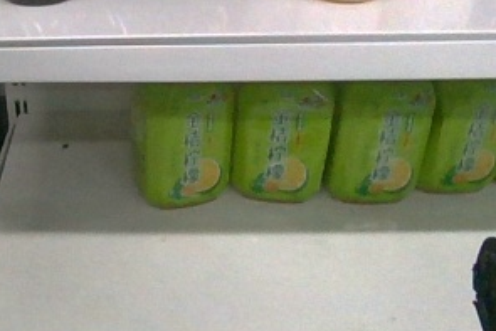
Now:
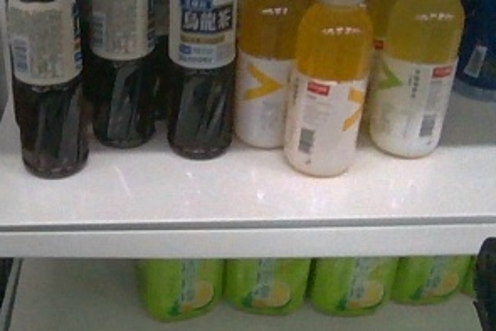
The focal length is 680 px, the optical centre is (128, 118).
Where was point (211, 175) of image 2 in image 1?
[218, 3]
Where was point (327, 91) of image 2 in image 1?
out of view
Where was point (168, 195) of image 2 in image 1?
[170, 17]
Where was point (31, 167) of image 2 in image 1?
out of view
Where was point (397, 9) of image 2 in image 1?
out of view
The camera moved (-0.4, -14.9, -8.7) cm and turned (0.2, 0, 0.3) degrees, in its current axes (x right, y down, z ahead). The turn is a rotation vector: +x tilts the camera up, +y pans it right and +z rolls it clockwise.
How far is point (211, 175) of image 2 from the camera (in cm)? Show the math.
Match in image 1: (218, 3)
Lens distortion: small
Corrected for the turn = (218, 3) rotated by (-0.2, 0, -0.3) degrees = (217, 5)
Parallax in y = 5 - 175 = -170 px
Pixels from centre = 5 - 118 = -113 px
Depth = (focal length * move down - pixels from centre * move ahead) / parallax = (680 * (-14.9) - (-113) * (-8.7)) / (-170) = (-10132 - 983.1) / (-170) = -11115.1 / (-170) = 65.4 cm
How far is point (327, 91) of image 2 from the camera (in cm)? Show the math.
Match in image 1: out of view, so can't triangulate
Depth by eye ≈ 58.7 cm
